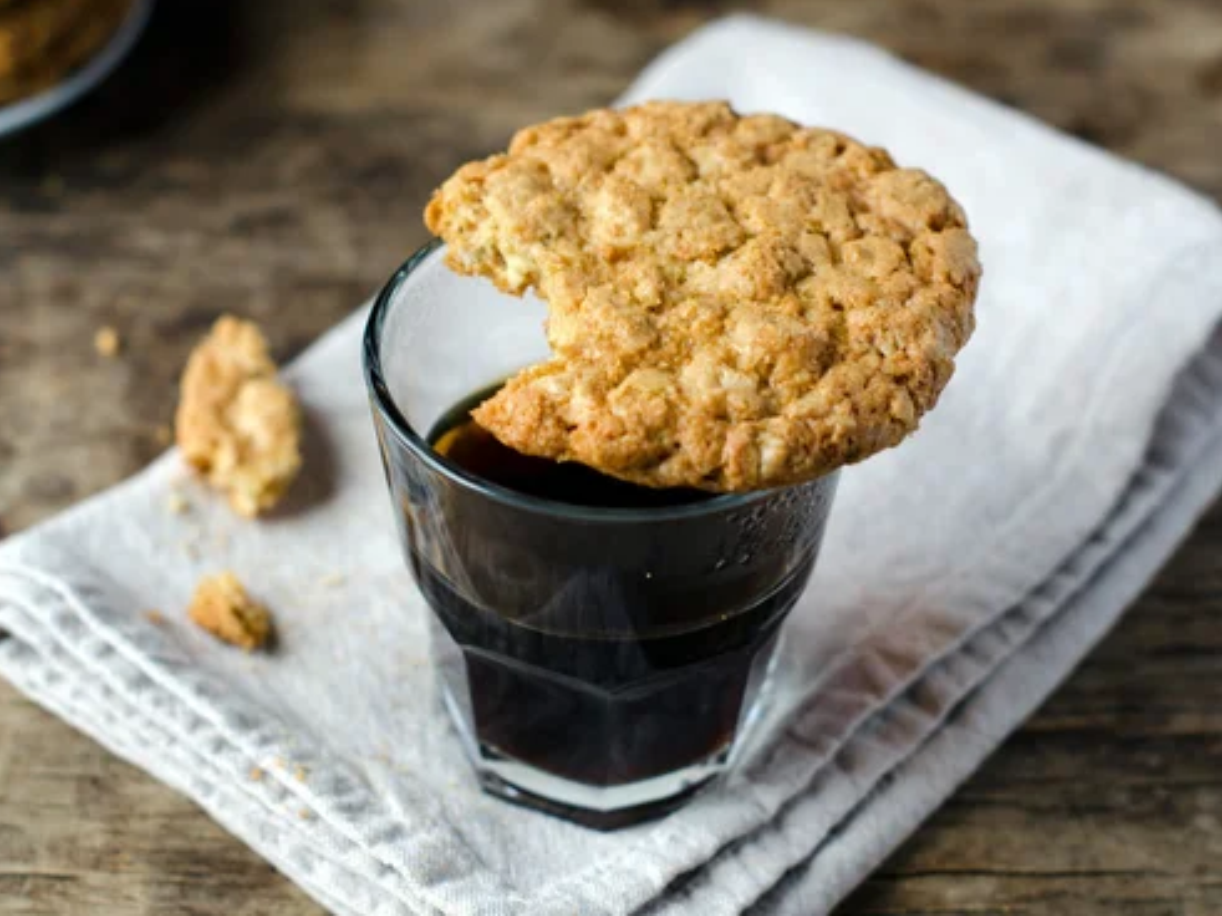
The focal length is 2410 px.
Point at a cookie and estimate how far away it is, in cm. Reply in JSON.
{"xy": [715, 292], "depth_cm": 37.2}
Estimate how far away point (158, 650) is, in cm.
43.0
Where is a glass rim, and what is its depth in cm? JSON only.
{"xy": [474, 481], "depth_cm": 36.2}
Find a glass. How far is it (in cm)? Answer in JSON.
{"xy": [573, 586], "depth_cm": 37.3}
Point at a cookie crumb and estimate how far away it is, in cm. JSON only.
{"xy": [240, 419], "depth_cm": 47.3}
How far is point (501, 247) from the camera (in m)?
0.377
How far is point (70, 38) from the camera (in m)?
0.581
